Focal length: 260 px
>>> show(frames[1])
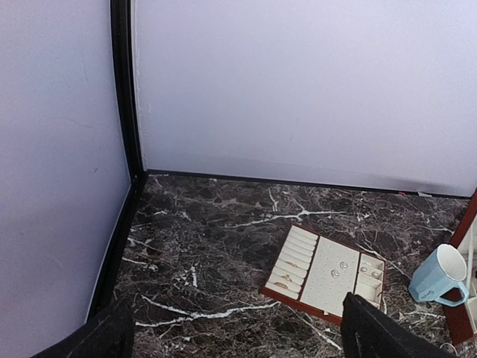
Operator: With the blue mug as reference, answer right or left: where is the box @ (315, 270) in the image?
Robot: left
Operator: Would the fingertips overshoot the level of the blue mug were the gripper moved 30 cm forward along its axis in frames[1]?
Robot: Yes.
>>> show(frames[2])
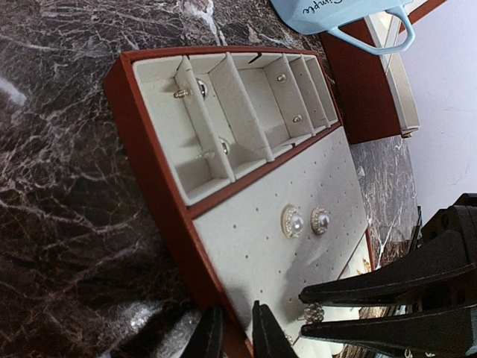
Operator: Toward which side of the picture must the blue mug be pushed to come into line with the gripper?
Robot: left
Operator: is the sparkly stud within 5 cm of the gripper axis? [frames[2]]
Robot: Yes.
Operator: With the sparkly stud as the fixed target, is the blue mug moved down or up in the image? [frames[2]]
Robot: down
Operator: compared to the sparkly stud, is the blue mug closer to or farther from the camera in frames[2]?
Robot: farther
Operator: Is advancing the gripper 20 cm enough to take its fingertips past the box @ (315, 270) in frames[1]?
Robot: No.
